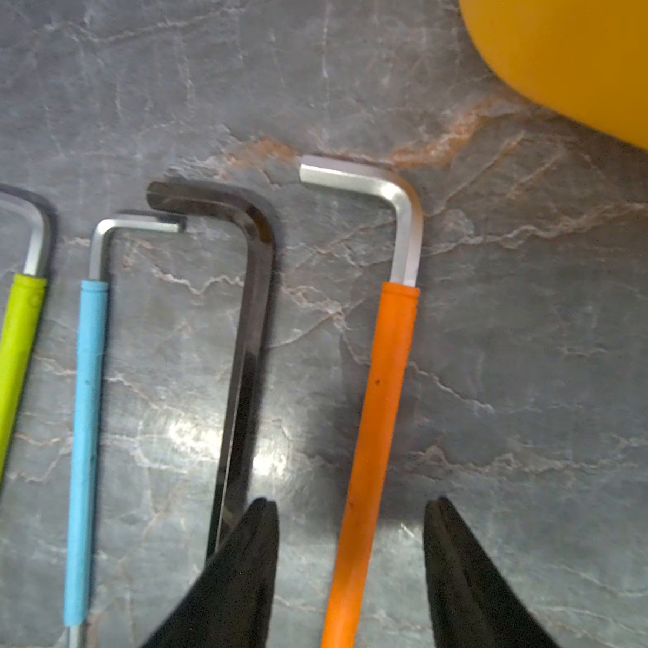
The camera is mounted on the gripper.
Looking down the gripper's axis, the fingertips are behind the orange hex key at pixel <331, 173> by 2.2 in.
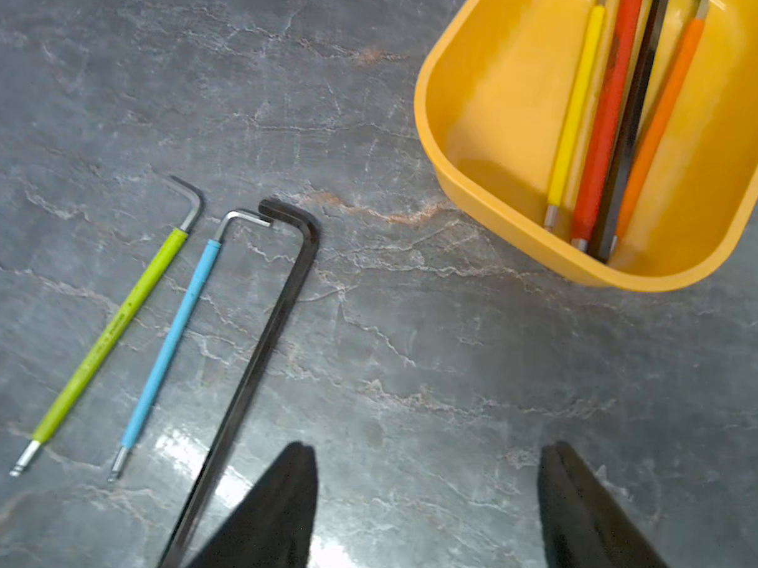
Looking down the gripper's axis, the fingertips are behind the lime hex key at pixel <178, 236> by 6.2 in.
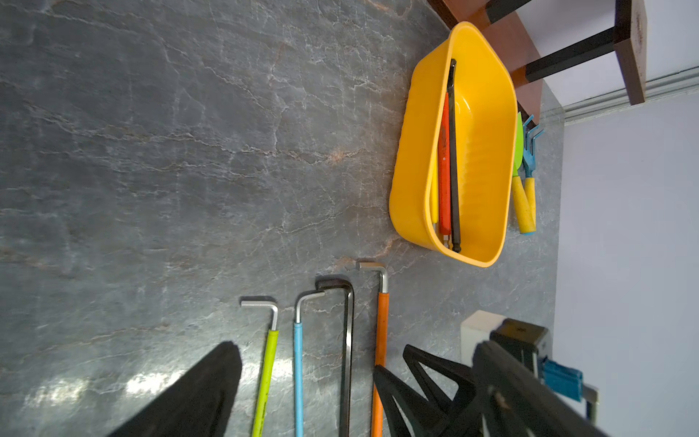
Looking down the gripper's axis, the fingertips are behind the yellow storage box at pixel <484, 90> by 12.5 in.
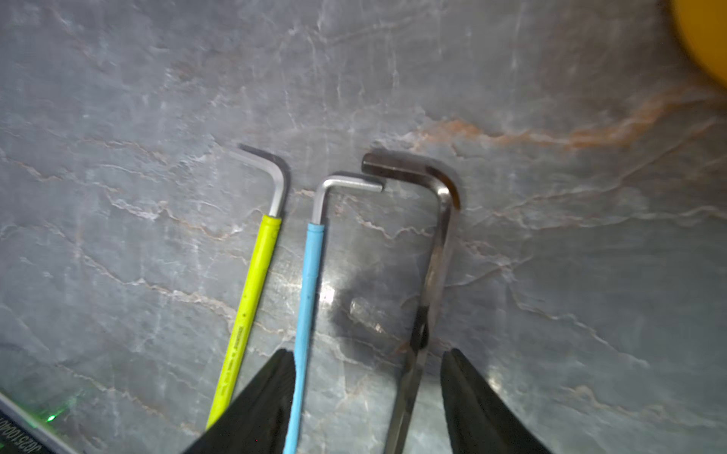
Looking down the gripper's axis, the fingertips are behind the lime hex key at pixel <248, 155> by 2.2 in.
